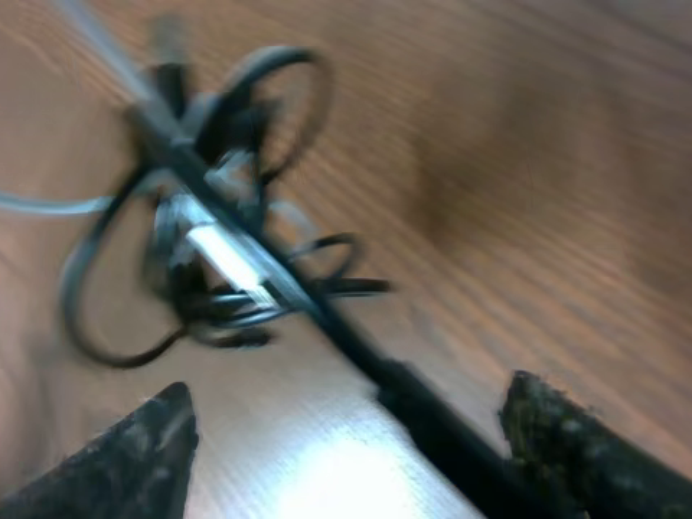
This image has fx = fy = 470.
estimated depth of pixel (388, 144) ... 31.6cm
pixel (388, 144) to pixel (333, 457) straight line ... 20.4cm
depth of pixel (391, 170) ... 31.1cm
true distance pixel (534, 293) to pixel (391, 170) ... 11.9cm
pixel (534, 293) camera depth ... 26.0cm
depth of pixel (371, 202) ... 31.2cm
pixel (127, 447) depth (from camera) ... 6.9cm
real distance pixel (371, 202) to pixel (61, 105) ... 37.6cm
